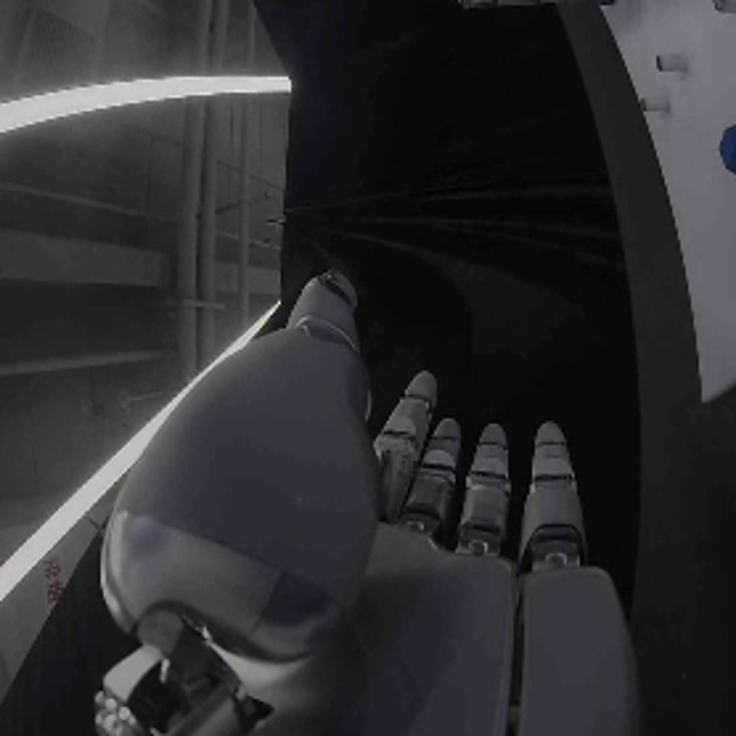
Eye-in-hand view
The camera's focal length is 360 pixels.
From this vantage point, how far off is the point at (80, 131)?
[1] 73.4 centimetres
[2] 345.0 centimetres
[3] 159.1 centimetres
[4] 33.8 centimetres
3
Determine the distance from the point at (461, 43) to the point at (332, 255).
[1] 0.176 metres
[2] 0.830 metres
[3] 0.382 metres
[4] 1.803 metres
2
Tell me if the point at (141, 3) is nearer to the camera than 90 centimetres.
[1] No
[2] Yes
1
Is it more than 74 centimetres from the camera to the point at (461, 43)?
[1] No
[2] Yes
2
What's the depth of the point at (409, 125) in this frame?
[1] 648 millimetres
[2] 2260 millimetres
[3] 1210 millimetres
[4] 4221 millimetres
3
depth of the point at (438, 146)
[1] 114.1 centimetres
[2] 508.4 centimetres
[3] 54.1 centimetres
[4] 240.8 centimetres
1
